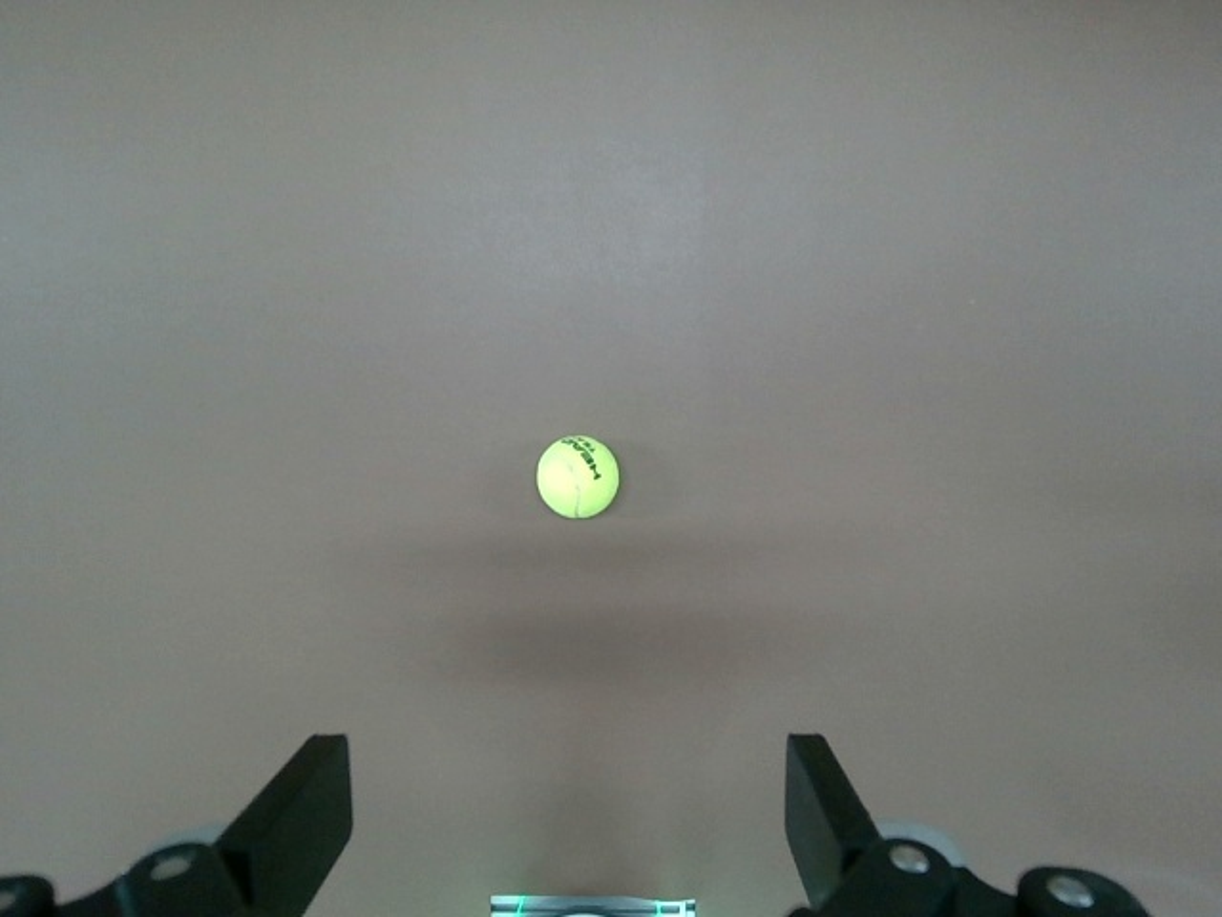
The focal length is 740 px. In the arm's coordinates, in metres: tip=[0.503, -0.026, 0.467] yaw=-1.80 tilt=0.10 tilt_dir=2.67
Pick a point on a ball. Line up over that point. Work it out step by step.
Ball: pixel (579, 469)
Spot straight below the gripper: (618, 436)
Gap right in the image ≈ -0.029 m
Gap up in the image ≈ -0.017 m
Image right, in the arm's axes = (cos(yaw), sin(yaw)) = (cos(-1.80), sin(-1.80)) = (-0.227, -0.974)
Image up, in the arm's axes = (-sin(yaw), cos(yaw)) = (0.974, -0.227)
Move = gap right × image right + gap up × image up = -0.029 × (-0.227, -0.974) + (-0.017) × (0.974, -0.227) = (-0.010, 0.032) m
Target = tip + move = (0.503, -0.026) + (-0.010, 0.032) = (0.493, 0.006) m
Distance to move = √((-0.010)² + 0.032²) = 0.034 m
Lined up to begin with (within 0.02 m)? 0.034 ≥ 0.02, so no
